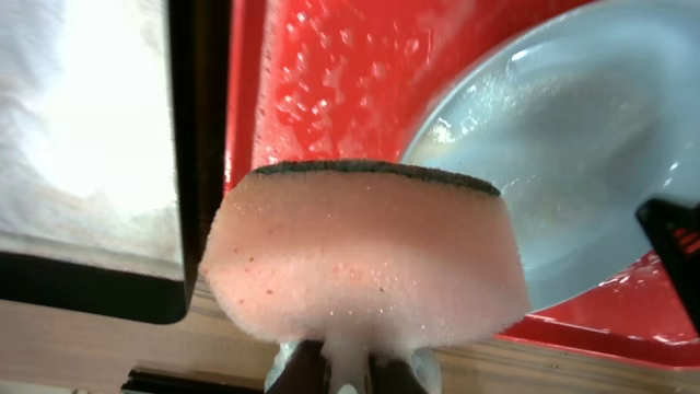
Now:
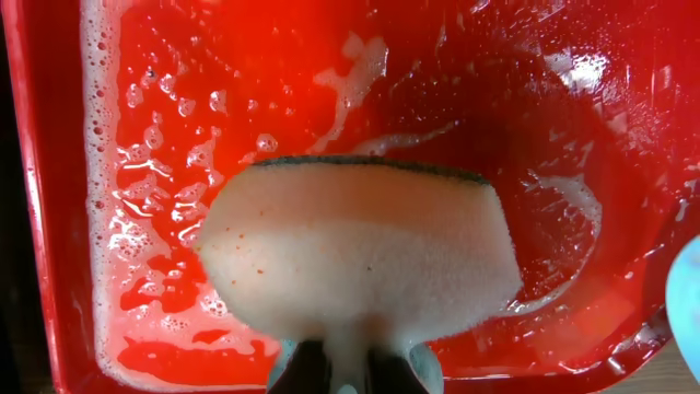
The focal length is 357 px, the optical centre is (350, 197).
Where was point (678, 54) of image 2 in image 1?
out of view
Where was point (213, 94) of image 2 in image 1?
[344, 31]
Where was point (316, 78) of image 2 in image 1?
[419, 17]
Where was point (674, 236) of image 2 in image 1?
out of view
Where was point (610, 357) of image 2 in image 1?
out of view
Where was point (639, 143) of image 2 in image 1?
out of view
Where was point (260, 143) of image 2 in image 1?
[374, 70]
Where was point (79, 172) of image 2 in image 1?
[255, 87]
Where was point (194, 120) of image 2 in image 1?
[329, 51]
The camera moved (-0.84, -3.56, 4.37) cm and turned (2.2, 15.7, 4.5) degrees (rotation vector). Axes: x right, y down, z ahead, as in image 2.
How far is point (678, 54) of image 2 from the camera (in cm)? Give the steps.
In image 1: out of view, so can't triangulate
Depth by eye ≈ 15.4 cm
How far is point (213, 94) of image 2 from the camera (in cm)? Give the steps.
In image 1: (344, 31)
Lens distortion: small
Without the rotation = (344, 31) rotated by (-2.2, -15.7, -4.5) degrees = (231, 45)
Disparity in y = 45 - 94 = -49 px
Pixels from centre = 45 - 197 = -152 px
Depth = (focal length * move down - pixels from centre * move ahead) / disparity = (357 * (-3.56) - (-152) * 4.37) / (-49) = (-1270.92 - (-664.24)) / (-49) = -606.68 / (-49) = 12.4 cm
